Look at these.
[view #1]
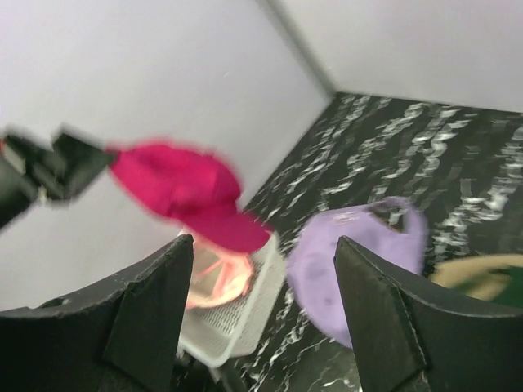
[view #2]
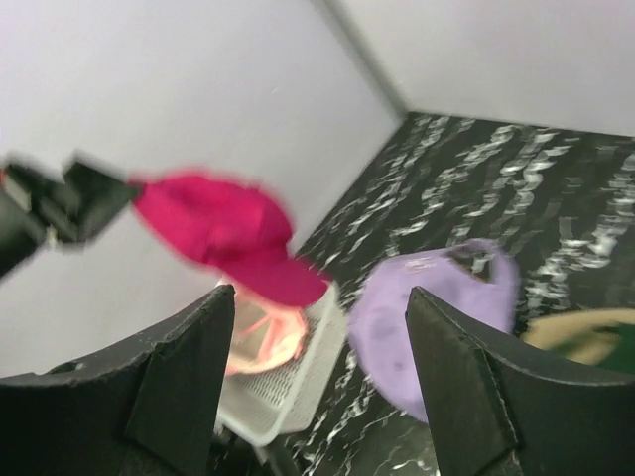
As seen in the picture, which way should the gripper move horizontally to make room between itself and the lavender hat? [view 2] left
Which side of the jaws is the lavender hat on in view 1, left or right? right
